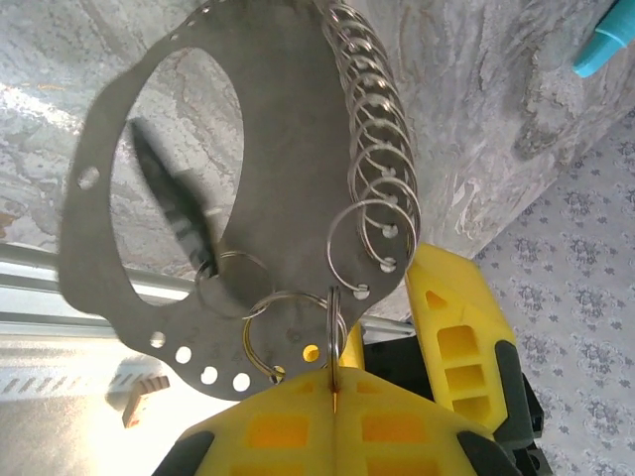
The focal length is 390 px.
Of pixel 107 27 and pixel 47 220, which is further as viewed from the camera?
pixel 47 220

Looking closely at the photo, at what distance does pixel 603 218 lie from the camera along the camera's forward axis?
0.642 m

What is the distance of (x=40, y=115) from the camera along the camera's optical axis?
16.9 cm

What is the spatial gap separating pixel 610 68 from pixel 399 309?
422 mm

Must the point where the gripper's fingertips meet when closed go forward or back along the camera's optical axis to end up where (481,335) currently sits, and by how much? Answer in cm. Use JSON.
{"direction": "forward", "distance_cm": 1.7}

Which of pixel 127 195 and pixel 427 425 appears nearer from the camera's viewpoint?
pixel 427 425

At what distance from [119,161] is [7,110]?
0.166 feet

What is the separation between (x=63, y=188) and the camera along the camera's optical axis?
7.74 inches

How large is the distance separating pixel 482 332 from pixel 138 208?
0.658ft

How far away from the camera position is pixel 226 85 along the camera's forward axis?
0.207 metres

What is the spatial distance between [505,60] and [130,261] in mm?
334

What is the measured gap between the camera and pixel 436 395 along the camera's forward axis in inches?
4.60

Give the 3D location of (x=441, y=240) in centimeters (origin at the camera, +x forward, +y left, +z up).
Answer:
(52.1, -15.9, -0.2)

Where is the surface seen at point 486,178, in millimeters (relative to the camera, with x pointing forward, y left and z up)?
(467, -198, 72)

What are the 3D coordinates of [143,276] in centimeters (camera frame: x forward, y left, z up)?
(27.0, 12.5, -2.6)

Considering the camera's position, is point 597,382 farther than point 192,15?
Yes

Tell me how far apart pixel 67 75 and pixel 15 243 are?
0.098 metres

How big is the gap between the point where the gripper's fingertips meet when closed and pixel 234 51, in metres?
0.164

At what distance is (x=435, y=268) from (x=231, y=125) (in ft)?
0.525

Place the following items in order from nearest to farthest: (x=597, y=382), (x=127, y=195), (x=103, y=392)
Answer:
(x=127, y=195), (x=103, y=392), (x=597, y=382)

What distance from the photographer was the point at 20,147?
17.3cm

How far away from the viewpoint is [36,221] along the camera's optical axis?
0.658ft

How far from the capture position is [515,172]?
50.0 centimetres

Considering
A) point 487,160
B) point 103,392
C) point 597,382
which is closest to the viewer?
point 103,392

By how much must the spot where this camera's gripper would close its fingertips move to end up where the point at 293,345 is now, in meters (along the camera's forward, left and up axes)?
(0.028, 0.010, 0.002)

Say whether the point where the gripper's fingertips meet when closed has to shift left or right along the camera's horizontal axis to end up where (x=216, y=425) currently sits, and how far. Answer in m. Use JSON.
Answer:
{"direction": "left", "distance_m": 0.019}

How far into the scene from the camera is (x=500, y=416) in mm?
115
